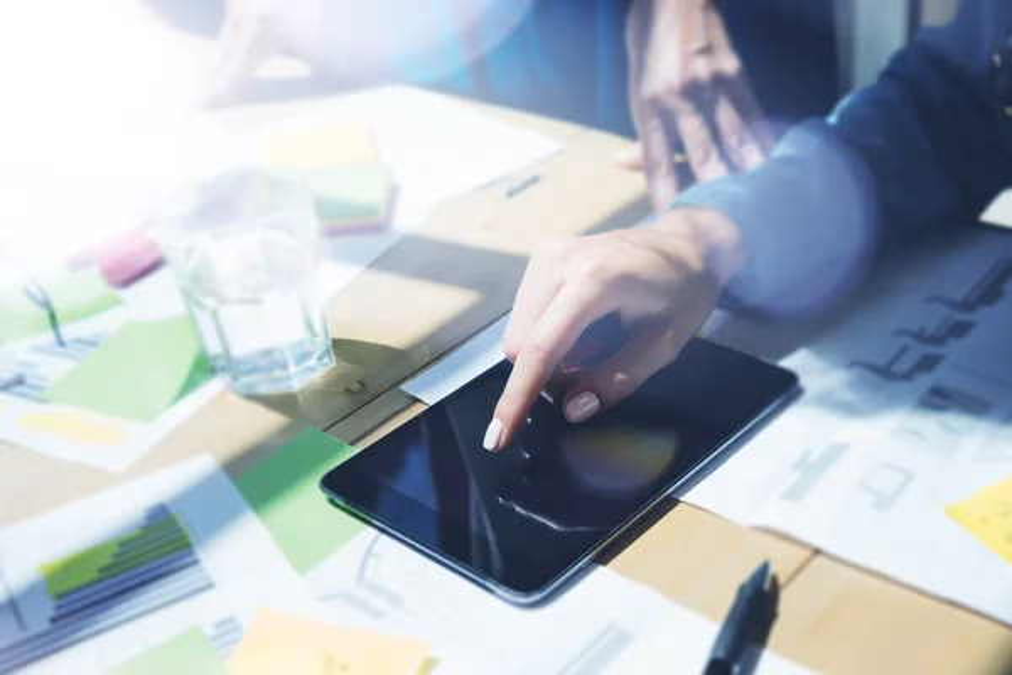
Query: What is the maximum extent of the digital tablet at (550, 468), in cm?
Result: Roughly 20.0 cm at its longest.
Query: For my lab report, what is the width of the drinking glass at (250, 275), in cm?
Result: Probably around 7.2 cm.
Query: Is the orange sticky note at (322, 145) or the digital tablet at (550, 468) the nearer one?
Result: The digital tablet is closest.
